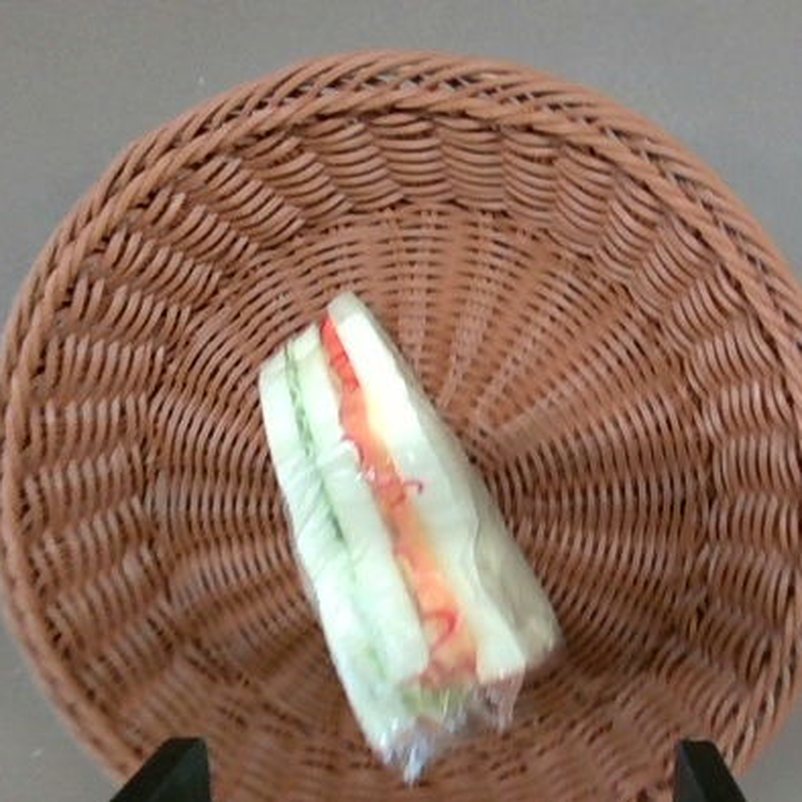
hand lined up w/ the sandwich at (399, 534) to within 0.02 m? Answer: No.
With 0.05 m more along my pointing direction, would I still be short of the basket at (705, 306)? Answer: Yes.
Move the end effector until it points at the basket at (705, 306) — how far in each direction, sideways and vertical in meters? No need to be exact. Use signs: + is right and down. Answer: [0.08, -0.10]
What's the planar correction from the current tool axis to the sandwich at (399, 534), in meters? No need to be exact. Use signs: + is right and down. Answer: [-0.02, -0.03]
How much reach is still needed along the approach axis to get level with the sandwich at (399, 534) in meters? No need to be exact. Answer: 0.06
